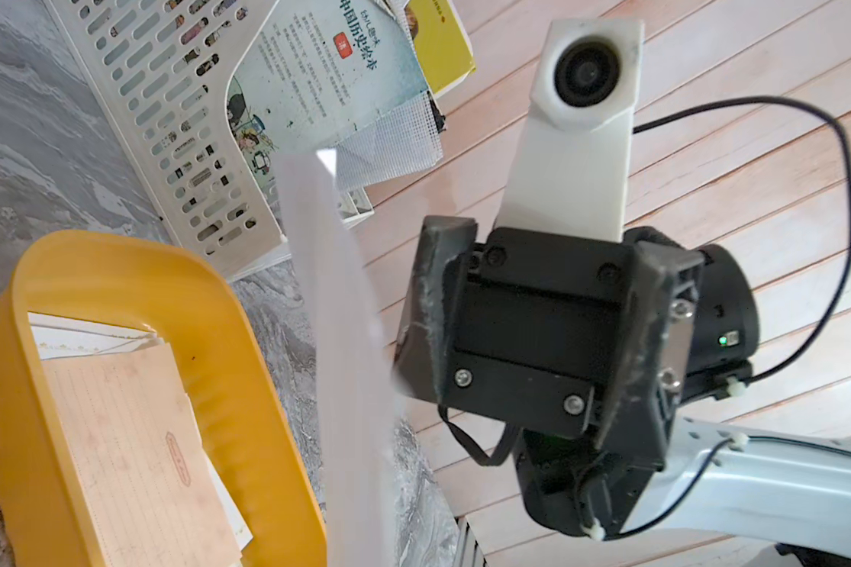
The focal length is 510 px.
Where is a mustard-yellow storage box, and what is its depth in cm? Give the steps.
Location: (82, 275)
Opposite edges: (12, 544), (299, 459)
Apparent size = √((299 − 12)² + (544 − 459)²) = 299 px
Real size ≈ 16.2 cm
Distance from the camera = focal length × real size ÷ apparent size = 510 × 16.2 ÷ 299 = 27.6 cm
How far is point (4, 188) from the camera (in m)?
0.299
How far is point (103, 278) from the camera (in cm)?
28.0
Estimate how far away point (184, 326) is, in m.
0.349
